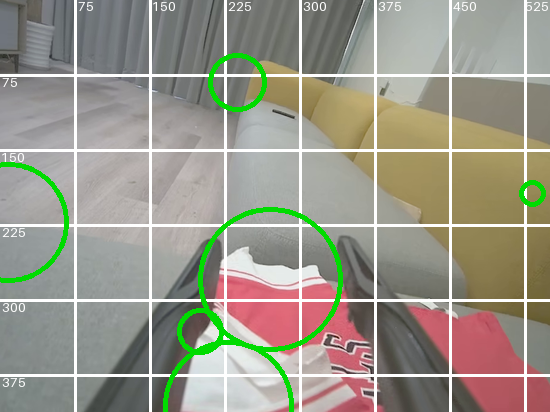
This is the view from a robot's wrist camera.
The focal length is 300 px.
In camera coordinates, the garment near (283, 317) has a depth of one foot.
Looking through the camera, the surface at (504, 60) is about five feet away.
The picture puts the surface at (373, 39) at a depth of nine feet.
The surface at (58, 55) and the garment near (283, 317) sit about thirteen feet from each other.
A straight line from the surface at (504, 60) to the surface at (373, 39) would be four feet long.
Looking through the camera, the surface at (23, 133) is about four feet away.
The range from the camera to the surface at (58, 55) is ten feet.
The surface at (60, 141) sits five feet from the camera.
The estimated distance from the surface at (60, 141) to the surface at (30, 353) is five feet.
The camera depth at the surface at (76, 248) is one foot.
